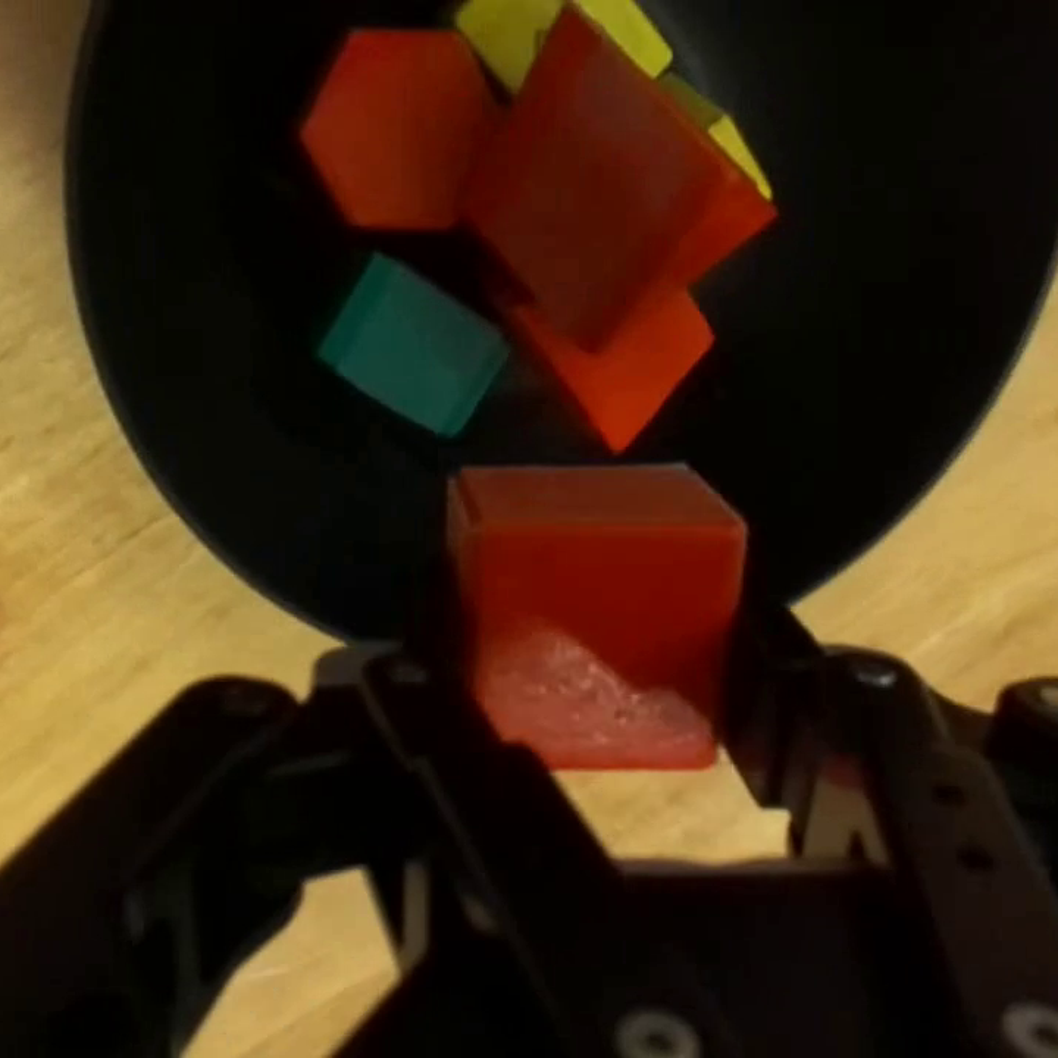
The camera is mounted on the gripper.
Q: How wide is the teal block seen at 413,347 where the fingers would close on it? No need to be exact.
A: 33 mm
Q: Tell me how wide the red block seen at 597,548 is. No need to be exact.
A: 36 mm
Q: What's the depth of the teal block seen at 413,347 in this frame? No need to be exact.
A: 212 mm
Q: Which one's further back, the red block seen at 597,548 or the yellow block seen at 512,46?
A: The yellow block
